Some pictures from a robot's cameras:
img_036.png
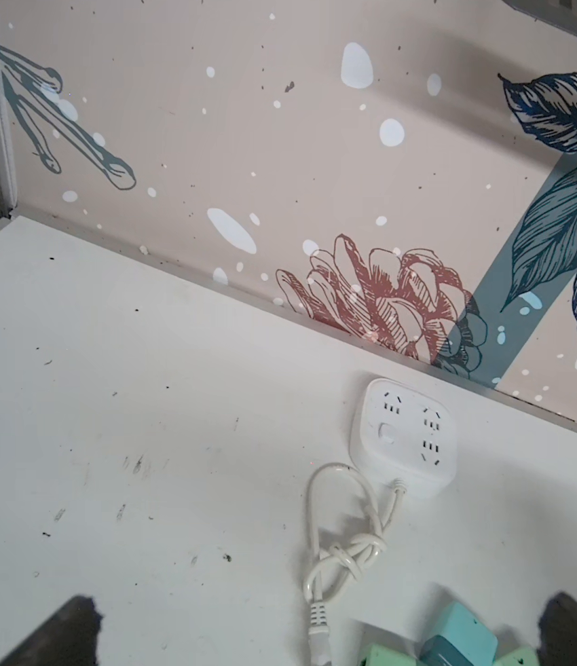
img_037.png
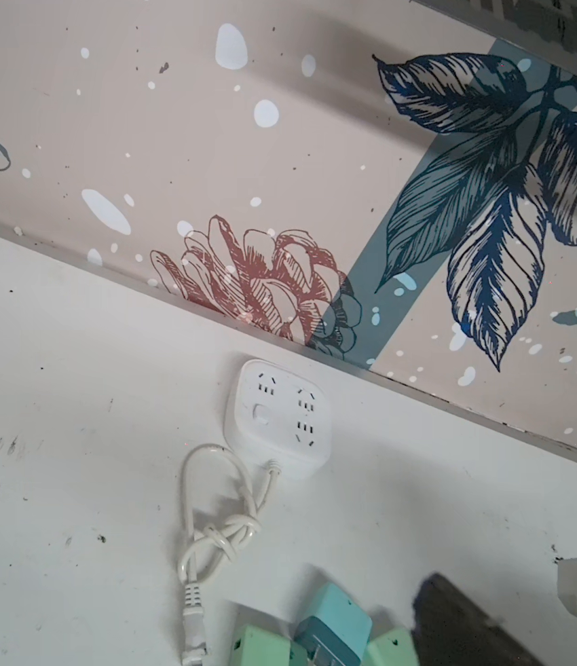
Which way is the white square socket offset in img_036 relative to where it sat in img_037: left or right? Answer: Right
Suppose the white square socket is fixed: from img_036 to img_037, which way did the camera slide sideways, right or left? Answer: Right
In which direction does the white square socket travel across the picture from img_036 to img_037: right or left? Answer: Left
